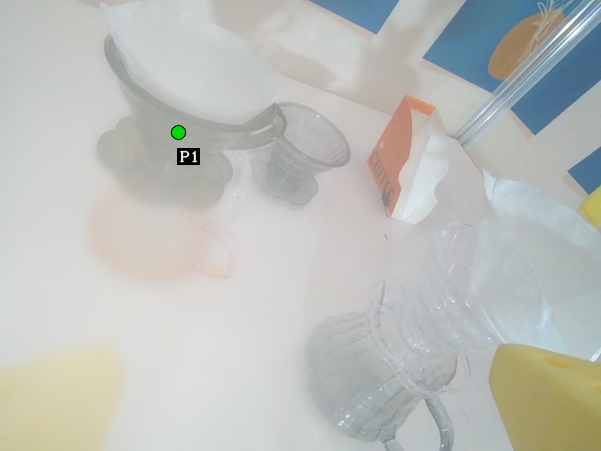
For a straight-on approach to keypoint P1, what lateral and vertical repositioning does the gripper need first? 7.2 centimeters to the left / 2.9 centimeters up
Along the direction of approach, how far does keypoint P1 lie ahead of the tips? Roughly 14.2 centimeters
